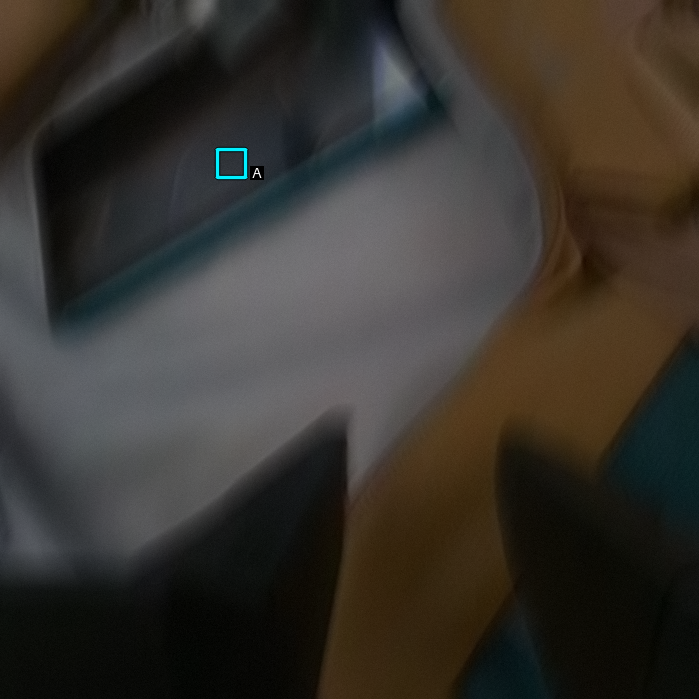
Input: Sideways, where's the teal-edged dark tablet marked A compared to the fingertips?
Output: 2.4 inches to the left
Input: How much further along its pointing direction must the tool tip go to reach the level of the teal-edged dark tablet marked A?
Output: 6.1 inches
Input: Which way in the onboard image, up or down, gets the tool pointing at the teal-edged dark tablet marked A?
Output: up
